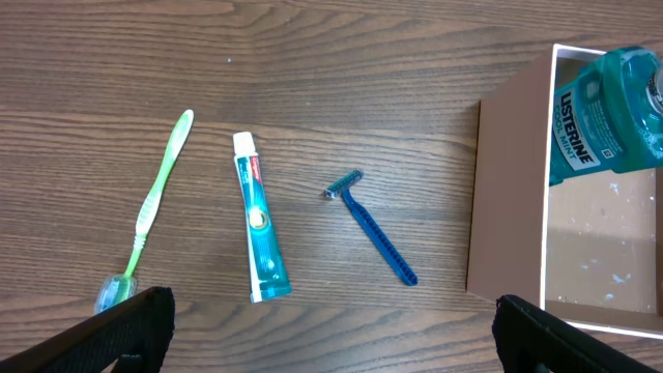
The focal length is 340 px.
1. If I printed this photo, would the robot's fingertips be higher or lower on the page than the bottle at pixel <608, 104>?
The robot's fingertips are lower in the photo.
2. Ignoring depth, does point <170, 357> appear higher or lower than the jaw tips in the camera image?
In the camera image, point <170, 357> appears lower than the jaw tips.
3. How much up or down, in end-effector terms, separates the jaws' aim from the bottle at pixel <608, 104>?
Should be 2.8 centimeters up.
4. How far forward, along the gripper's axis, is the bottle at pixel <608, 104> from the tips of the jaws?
13.6 centimeters more.
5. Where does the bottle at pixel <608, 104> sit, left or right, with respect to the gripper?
Pretty sure it's right.
